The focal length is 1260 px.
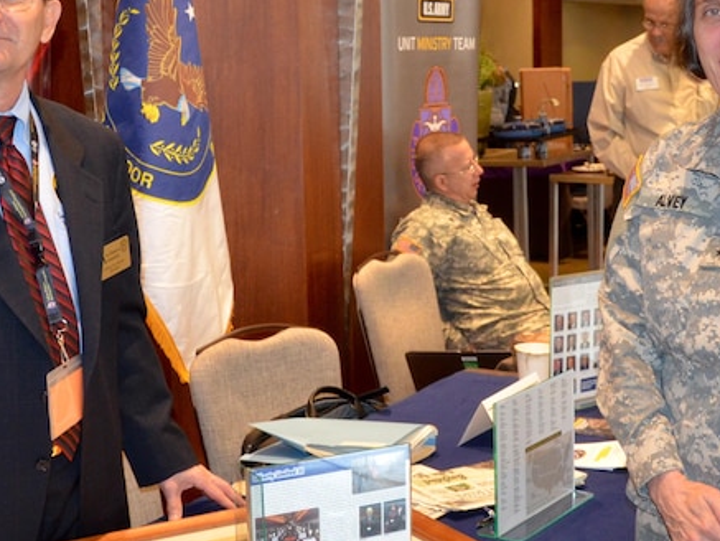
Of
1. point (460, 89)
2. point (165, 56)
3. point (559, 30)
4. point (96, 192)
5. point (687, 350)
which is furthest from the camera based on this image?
point (559, 30)

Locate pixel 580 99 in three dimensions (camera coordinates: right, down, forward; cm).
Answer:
(219, -169, 1231)

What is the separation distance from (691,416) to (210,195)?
1.93 m

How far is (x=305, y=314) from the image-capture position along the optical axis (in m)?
3.92

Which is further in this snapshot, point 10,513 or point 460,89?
point 460,89

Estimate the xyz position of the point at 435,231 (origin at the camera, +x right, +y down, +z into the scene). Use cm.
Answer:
(27, -14, 442)

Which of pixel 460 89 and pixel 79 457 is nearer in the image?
pixel 79 457

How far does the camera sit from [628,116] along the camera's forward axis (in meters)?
5.66

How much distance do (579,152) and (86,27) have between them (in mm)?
6823

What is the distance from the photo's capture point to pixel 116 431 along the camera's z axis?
6.98 ft

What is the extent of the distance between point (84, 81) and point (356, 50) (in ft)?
2.76

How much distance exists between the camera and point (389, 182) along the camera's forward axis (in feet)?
17.5

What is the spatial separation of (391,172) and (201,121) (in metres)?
2.04

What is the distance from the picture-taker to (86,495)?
6.76 ft

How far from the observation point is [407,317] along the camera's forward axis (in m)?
3.97

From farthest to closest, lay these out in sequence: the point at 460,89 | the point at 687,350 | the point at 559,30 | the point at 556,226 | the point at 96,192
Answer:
the point at 559,30 > the point at 556,226 > the point at 460,89 > the point at 96,192 > the point at 687,350

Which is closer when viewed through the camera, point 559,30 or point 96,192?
point 96,192

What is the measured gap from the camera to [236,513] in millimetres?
1943

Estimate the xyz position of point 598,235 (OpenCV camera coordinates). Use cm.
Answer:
(176, -26, 919)

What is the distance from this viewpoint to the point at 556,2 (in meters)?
15.4

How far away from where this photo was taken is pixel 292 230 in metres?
3.81

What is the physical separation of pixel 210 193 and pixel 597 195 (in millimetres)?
6117

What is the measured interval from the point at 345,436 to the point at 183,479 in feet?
1.86
